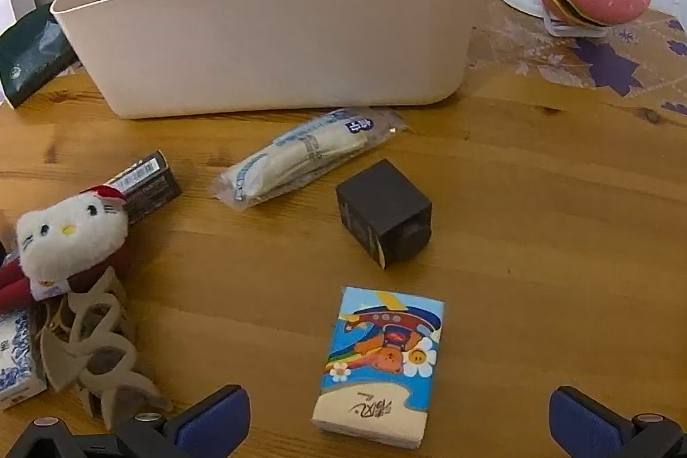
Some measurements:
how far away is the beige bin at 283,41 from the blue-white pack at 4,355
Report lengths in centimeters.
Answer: Approx. 23.9 cm
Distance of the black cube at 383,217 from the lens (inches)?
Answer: Approx. 8.5 in
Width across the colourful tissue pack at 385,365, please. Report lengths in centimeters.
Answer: Approx. 4.5 cm
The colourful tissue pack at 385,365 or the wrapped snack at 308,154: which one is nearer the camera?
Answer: The colourful tissue pack
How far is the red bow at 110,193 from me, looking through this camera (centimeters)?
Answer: Approx. 21.4 cm
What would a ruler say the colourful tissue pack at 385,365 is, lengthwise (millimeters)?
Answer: Approx. 65 mm
